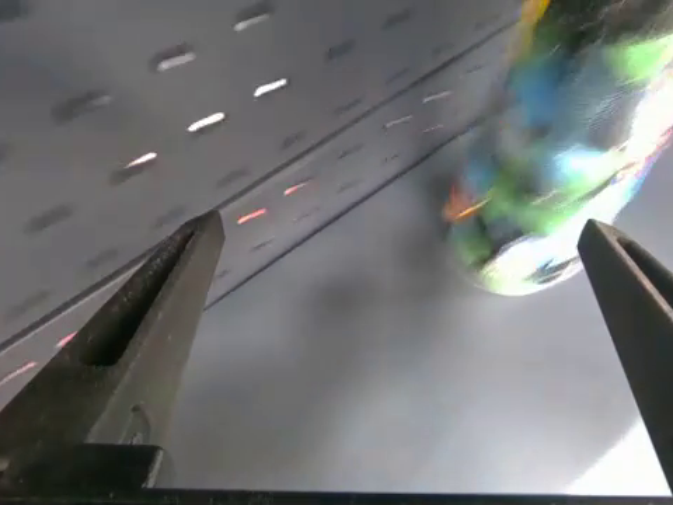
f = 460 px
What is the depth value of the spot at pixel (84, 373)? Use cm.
It's 7.8 cm away.
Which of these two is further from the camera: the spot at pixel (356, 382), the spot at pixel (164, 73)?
Farther: the spot at pixel (356, 382)
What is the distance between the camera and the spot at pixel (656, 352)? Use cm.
That's 8.9 cm.
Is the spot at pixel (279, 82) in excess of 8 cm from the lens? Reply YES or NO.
YES
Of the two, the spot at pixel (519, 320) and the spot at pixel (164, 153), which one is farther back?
Farther: the spot at pixel (519, 320)
